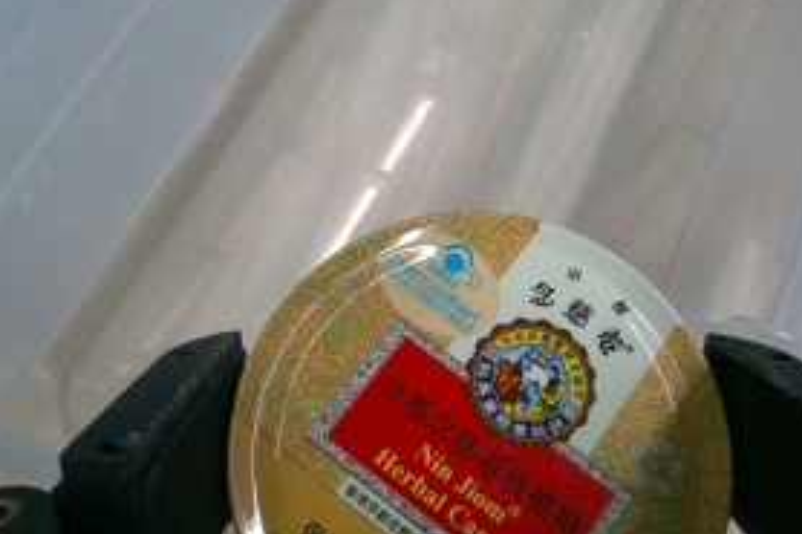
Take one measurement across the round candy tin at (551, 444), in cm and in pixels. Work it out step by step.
Real span ≈ 6.5 cm
Edges: (232, 444), (725, 444)
Span in the image = 725 - 232 = 493 px
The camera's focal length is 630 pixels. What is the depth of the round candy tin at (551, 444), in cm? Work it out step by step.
Depth = focal length × real span / span in the image = 630 × 6.5 / 493 = 8.3 cm
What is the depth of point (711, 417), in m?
0.08
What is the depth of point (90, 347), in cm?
22.1
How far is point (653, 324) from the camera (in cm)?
8.5
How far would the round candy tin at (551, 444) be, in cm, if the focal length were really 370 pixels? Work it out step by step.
Depth = focal length × real span / span in the image = 370 × 6.5 / 493 = 4.9 cm
